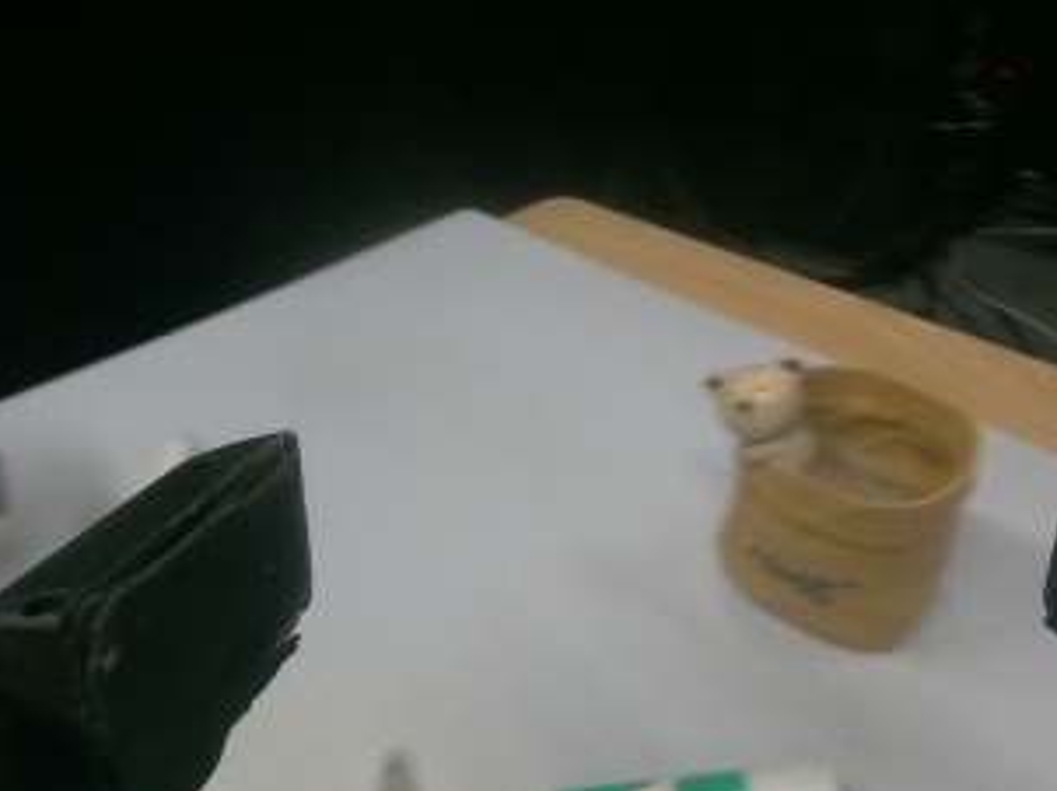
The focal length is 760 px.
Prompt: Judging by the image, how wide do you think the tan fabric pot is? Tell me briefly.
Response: It measures about 2.7 in.

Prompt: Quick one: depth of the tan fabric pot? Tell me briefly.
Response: The tan fabric pot sits about 9.4 in away.

